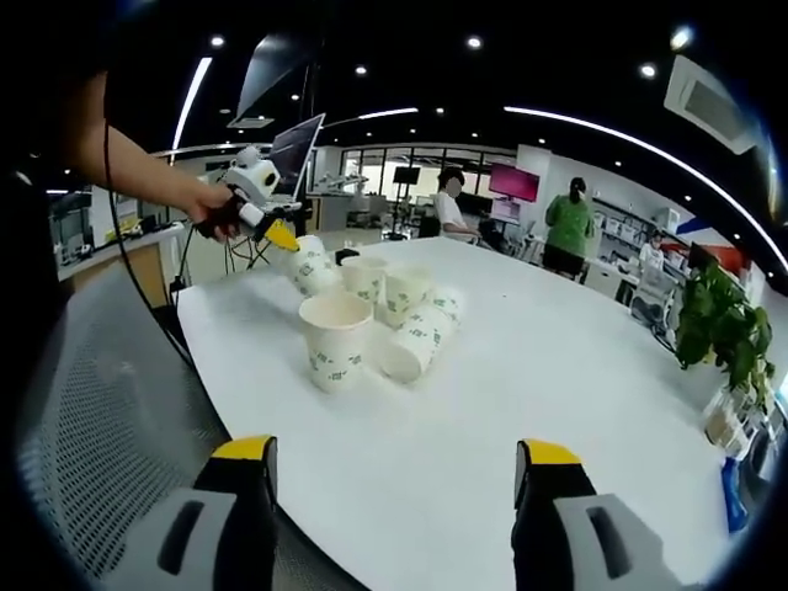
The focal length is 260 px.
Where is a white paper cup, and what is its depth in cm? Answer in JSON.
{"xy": [337, 317], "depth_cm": 29.2}
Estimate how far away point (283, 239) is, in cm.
30.0
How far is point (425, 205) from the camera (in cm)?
473.3
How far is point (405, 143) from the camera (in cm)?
487.3
